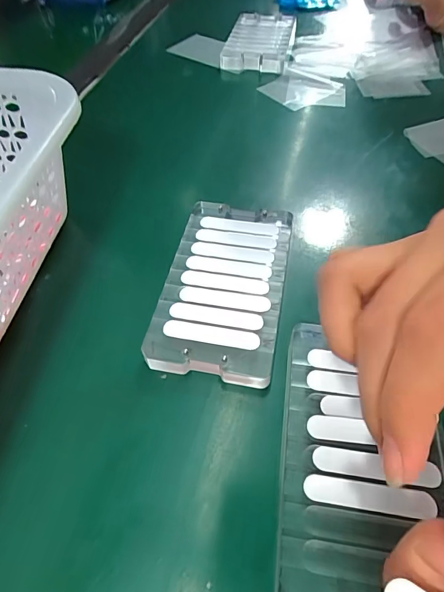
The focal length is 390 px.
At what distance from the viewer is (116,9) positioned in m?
0.572

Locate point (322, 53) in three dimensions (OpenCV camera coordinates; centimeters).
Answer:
(10.7, -25.9, 41.7)

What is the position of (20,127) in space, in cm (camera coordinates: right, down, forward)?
(-13.1, -11.0, 25.4)

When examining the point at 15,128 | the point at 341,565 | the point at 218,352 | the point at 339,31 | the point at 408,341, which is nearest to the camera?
the point at 408,341

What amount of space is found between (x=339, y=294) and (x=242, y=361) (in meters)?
0.075

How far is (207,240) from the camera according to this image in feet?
0.815

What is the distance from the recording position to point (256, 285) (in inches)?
8.93

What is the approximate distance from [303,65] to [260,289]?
0.990ft

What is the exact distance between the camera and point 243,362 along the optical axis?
0.197 meters

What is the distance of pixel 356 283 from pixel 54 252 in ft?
0.668

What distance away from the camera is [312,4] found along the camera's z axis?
1.646ft

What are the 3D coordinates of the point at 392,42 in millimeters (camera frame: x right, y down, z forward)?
(187, -279, 429)

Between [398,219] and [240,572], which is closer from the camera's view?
[240,572]

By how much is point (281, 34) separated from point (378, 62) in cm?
12.1

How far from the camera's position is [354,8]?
49.6 centimetres

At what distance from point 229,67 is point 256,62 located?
28 mm

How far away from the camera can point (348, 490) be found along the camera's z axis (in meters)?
0.161

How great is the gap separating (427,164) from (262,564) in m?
0.298

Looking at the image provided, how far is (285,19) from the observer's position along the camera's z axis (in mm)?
449

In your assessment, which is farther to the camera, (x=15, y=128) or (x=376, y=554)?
(x=15, y=128)

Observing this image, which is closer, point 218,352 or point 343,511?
point 343,511

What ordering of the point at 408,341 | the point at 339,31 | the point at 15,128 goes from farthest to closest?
1. the point at 339,31
2. the point at 15,128
3. the point at 408,341

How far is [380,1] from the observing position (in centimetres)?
48.9
